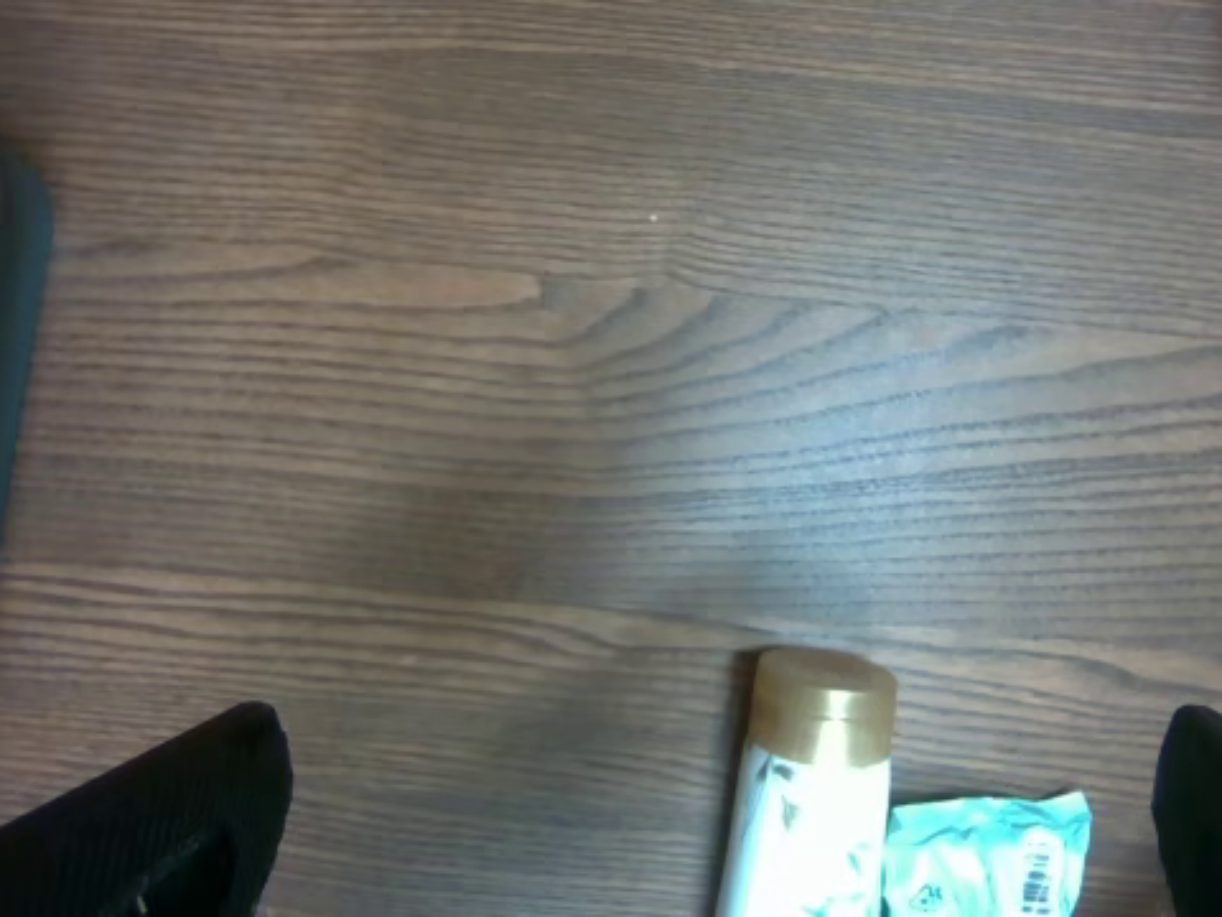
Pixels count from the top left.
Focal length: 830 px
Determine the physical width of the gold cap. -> about 4.4 cm
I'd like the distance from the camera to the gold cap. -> about 26.0 cm
